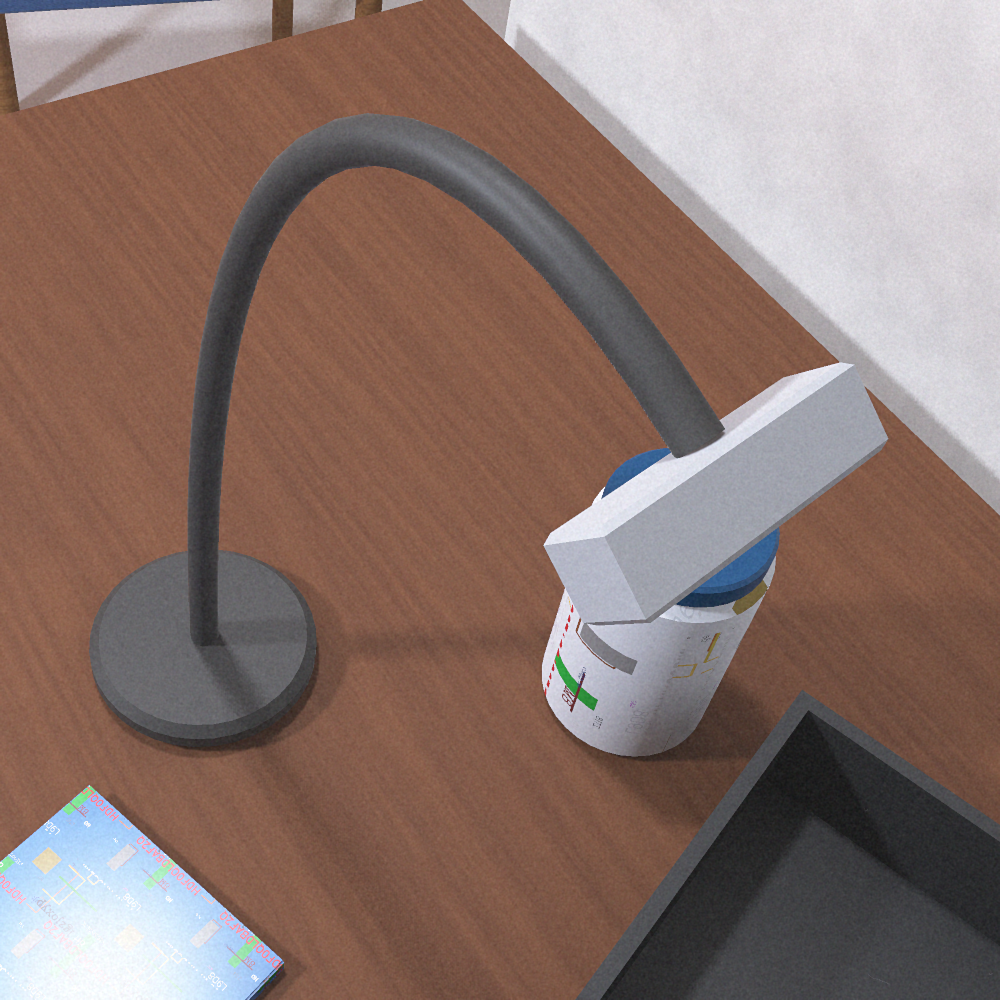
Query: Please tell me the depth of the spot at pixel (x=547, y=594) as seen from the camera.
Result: about 779 mm
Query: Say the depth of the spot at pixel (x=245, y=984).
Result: about 618 mm
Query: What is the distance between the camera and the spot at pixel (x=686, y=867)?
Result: about 609 mm
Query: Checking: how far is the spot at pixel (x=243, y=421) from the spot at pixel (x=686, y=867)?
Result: about 377 mm
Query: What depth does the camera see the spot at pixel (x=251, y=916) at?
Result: about 646 mm
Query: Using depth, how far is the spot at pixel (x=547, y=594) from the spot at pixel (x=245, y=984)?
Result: about 266 mm
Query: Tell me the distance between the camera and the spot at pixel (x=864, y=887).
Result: about 694 mm
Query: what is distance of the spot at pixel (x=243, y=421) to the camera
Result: about 825 mm
